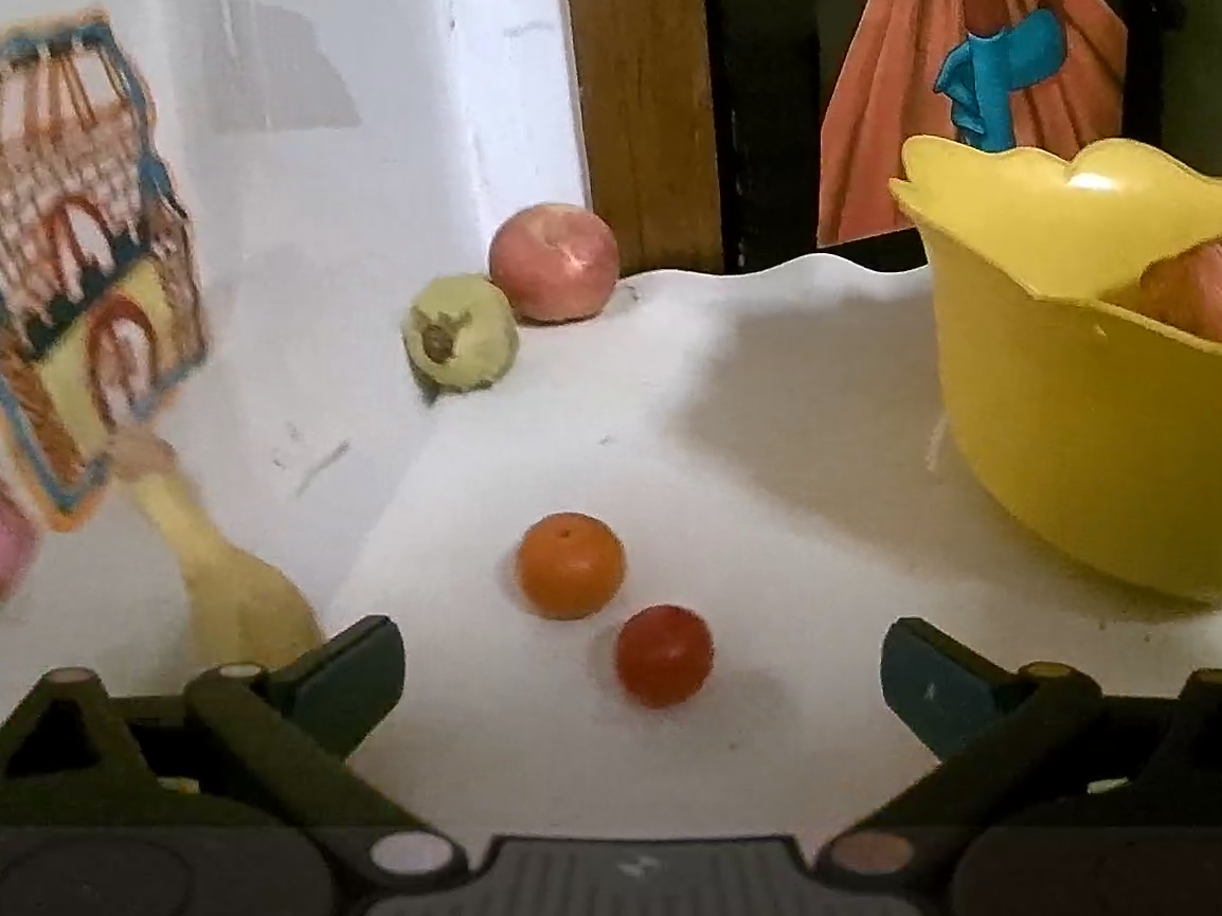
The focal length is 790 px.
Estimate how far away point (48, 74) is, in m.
0.119
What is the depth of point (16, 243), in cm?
11.6
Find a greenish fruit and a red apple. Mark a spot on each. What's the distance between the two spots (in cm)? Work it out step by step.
Greenish fruit: pixel (462, 328), depth ≈ 32.5 cm
Red apple: pixel (556, 252), depth ≈ 37.9 cm
Offset across the image ≈ 5.6 cm
Depth offset = 37.9 - 32.5 = 5.4 cm
Distance = √(offset across the image² + depth offset²) = √(5.6² + 5.4²) = 7.8 cm
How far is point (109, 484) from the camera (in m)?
0.144
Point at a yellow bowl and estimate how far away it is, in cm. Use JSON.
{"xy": [1191, 467], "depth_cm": 14.6}
